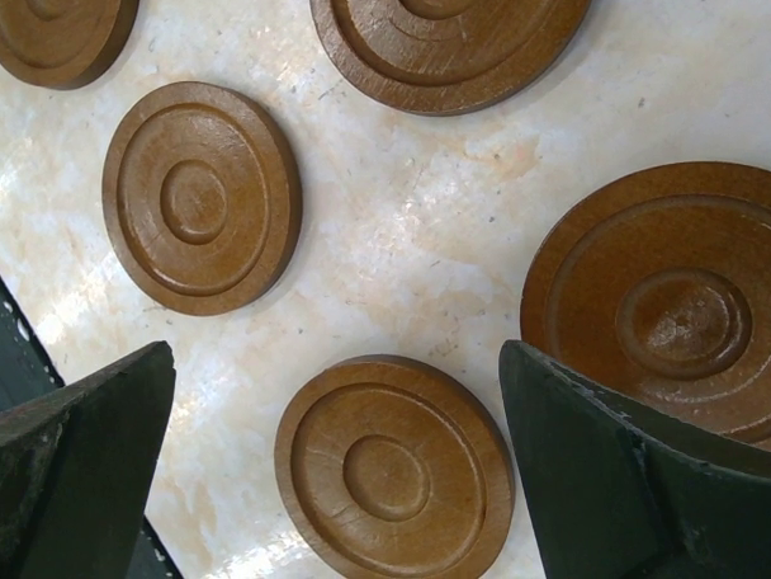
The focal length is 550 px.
| lateral gap to the coaster at <202, 186> | left 66 mm |
